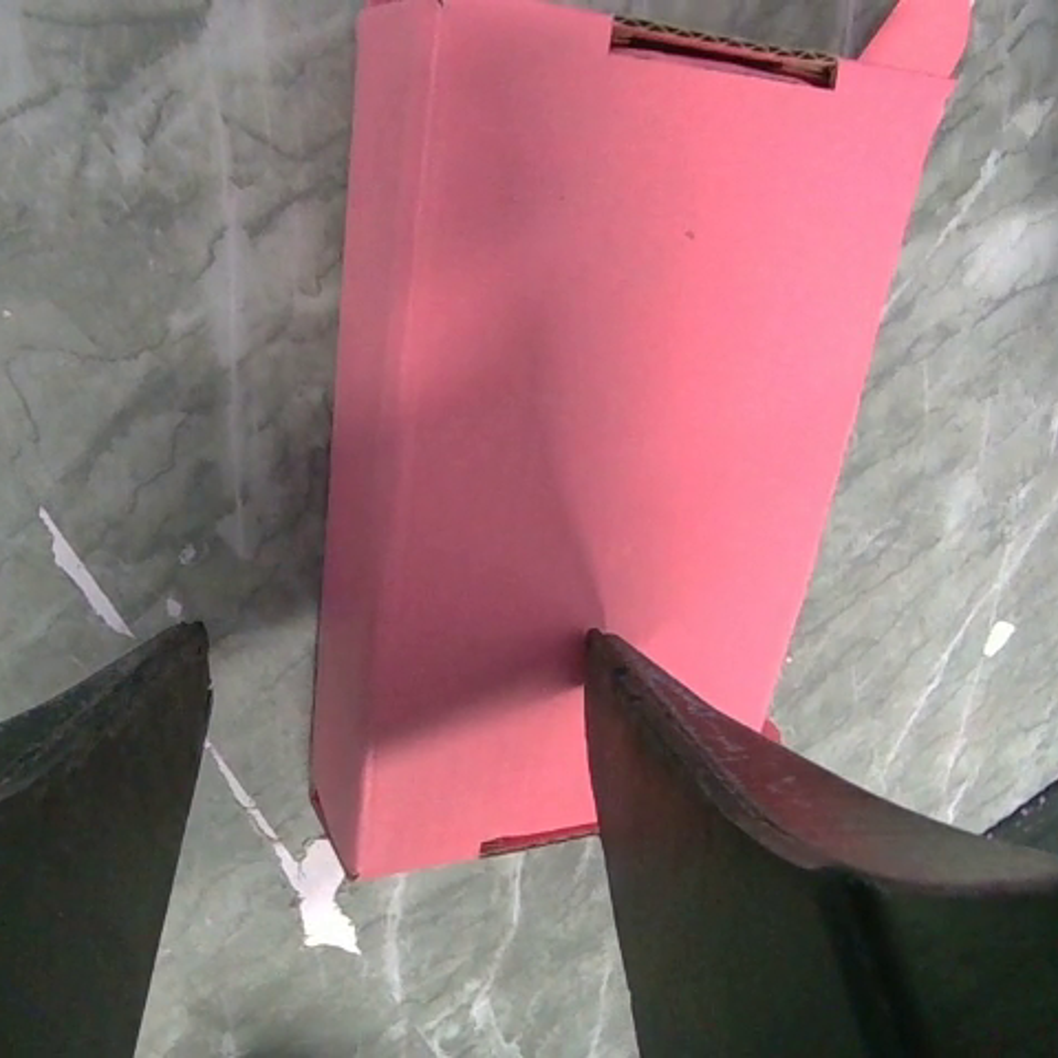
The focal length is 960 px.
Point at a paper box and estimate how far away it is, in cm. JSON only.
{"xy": [631, 181], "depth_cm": 12.0}
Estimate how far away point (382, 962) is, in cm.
20.0
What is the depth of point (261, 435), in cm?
14.3
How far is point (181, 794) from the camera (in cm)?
13.3
